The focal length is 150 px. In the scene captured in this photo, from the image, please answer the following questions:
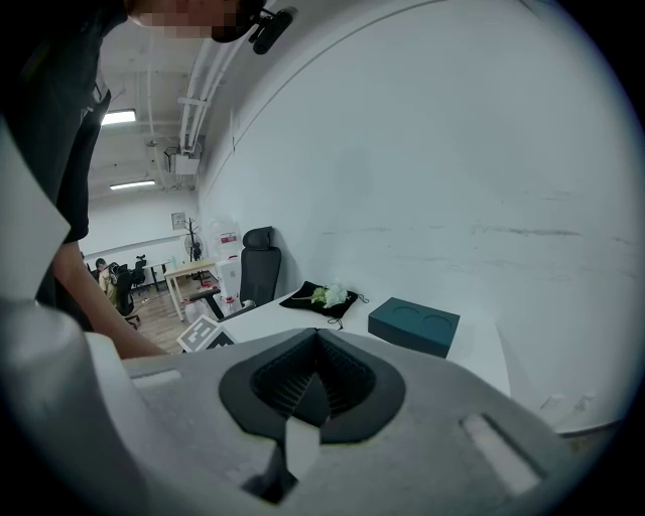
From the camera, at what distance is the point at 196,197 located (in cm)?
367.7

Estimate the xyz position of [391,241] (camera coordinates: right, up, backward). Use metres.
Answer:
(0.273, 0.054, -0.549)

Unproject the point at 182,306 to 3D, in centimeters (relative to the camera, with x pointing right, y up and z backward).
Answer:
(-249.6, -93.9, -215.3)

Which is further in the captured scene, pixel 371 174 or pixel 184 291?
pixel 184 291

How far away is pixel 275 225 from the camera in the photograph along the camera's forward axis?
1.051 metres

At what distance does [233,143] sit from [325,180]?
57.59 inches

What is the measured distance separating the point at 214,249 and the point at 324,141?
5.325 ft

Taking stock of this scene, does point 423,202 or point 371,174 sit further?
point 371,174

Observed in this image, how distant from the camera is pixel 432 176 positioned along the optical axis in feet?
1.316

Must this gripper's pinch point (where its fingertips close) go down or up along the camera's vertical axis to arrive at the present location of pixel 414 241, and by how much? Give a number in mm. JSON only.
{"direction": "up", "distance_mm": 103}

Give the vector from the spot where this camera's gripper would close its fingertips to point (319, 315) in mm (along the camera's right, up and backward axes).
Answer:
(7, -190, -482)

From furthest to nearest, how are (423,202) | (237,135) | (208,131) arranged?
(208,131) → (237,135) → (423,202)

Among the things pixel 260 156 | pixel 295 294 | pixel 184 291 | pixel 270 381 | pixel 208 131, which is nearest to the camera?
pixel 270 381

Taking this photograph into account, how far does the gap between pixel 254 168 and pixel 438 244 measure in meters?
1.354

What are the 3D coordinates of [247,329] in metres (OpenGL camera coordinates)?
(-0.284, -0.289, -0.533)

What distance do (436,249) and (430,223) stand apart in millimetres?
91

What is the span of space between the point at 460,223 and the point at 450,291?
233mm

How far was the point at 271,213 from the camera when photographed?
3.463 feet

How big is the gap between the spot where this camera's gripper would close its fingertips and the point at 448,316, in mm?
475

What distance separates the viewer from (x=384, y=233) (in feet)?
1.842

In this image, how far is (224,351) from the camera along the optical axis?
6.6cm

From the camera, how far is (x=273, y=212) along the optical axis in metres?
1.038

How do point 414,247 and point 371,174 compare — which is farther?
point 371,174

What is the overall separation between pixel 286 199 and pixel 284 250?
0.343 metres

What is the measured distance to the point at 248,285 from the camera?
1.164 m

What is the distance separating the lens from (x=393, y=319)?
39.9 cm

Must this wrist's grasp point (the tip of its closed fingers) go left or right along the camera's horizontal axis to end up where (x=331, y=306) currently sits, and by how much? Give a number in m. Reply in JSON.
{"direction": "right", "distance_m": 0.051}
